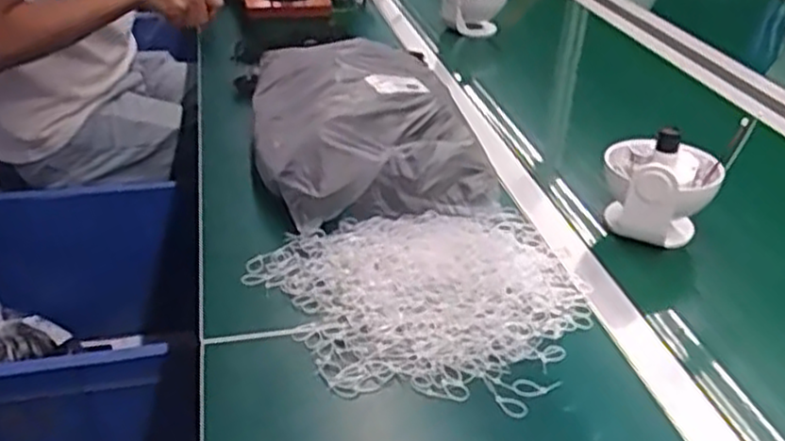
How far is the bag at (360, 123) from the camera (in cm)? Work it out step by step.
Edge pixels: (254, 159), (487, 159)
Actual size ≈ 28.2 cm
Apparent size = 487 - 254 = 233 px
Focal length ≈ 750 px
Depth = focal length * actual size / apparent size = 750 * 28.2 / 233 = 90.8 cm
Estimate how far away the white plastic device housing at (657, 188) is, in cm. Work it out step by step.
Edge pixels: (604, 176), (725, 176)
Actual size ≈ 12.6 cm
Apparent size = 725 - 604 = 121 px
Depth = focal length * actual size / apparent size = 750 * 12.6 / 121 = 78.1 cm
